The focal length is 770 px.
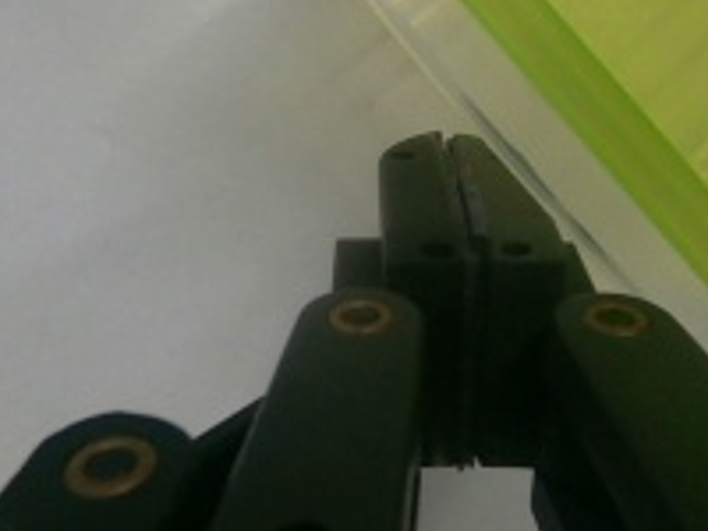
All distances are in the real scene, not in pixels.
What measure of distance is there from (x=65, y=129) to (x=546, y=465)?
81 millimetres

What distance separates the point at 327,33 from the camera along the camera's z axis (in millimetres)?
121

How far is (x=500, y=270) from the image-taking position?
8.2 centimetres

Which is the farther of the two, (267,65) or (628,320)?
(267,65)

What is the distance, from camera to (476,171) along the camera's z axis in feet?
0.330

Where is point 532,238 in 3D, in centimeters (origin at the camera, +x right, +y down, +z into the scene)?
(2.0, -0.3, 8.6)

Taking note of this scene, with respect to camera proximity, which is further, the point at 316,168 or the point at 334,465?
the point at 316,168

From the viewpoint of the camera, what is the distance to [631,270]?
0.126m

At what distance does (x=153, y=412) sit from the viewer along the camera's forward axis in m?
0.111

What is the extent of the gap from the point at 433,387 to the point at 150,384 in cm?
4.6

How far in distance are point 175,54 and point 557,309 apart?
0.071m

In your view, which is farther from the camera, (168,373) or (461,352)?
(168,373)

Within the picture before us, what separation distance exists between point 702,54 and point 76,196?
108mm

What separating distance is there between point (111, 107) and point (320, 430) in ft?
0.231

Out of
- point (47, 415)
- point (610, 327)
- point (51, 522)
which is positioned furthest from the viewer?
point (47, 415)

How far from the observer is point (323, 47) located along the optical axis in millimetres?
120

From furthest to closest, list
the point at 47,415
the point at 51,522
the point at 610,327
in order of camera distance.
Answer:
1. the point at 47,415
2. the point at 610,327
3. the point at 51,522

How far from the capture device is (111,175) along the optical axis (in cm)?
11.3

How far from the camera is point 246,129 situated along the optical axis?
0.117 metres

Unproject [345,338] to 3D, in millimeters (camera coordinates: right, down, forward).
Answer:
(-1, 7, 76)

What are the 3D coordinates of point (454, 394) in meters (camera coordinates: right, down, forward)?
(0.011, 0.014, 0.085)

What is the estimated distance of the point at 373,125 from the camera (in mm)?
119
